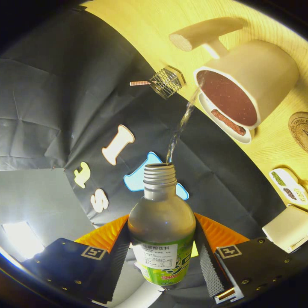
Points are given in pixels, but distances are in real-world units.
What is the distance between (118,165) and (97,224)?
2.369 feet

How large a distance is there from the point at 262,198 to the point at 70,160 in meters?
1.633

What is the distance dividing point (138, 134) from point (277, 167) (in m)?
0.734

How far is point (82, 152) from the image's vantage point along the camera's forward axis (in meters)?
1.196

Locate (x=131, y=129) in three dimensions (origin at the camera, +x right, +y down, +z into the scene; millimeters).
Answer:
(-144, -177, 875)

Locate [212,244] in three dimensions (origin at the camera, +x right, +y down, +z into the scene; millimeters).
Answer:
(40, 74, 73)

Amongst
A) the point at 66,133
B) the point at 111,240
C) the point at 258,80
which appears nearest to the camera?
the point at 258,80

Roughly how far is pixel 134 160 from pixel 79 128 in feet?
2.126

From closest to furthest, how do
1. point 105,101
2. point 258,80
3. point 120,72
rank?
1. point 258,80
2. point 120,72
3. point 105,101

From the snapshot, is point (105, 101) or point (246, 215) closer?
point (246, 215)

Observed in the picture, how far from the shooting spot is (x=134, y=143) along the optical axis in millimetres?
849

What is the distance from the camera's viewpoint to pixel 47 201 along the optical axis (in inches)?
43.88

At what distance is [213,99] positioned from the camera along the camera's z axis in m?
0.125

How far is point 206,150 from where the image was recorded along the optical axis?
2.016ft

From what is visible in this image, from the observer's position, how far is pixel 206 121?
62.5 cm

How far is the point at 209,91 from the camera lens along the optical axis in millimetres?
120

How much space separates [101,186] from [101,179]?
7.1cm

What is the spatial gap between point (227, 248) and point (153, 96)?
2.914 ft

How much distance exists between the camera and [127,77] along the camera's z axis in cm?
81.9

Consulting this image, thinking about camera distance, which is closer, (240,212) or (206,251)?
(206,251)

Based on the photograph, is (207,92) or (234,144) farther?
(234,144)

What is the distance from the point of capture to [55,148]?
1127 mm

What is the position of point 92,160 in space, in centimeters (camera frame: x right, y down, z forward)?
(-51.2, 5.9, 109.1)
